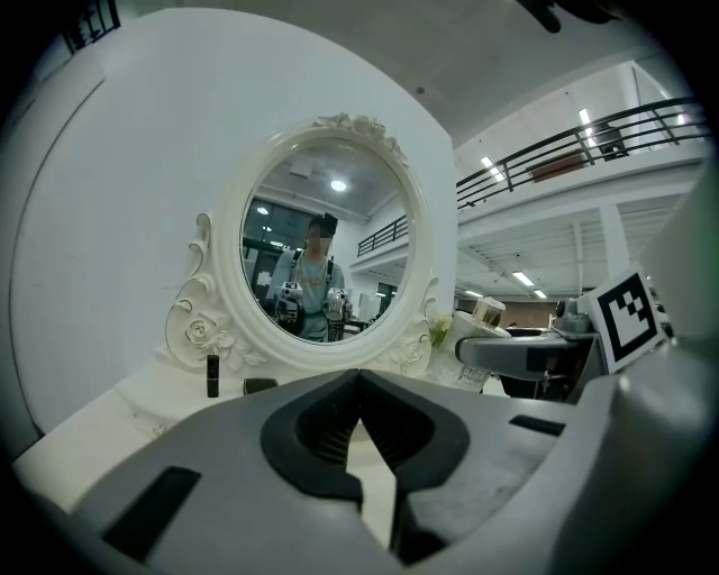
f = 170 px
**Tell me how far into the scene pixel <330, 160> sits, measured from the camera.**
approximately 15.6in

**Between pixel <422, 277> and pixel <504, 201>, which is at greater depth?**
pixel <504, 201>

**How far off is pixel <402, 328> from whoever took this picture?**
approximately 16.9in

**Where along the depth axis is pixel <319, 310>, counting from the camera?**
approximately 15.4in

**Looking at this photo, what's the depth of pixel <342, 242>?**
approximately 16.7in

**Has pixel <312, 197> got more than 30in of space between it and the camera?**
no

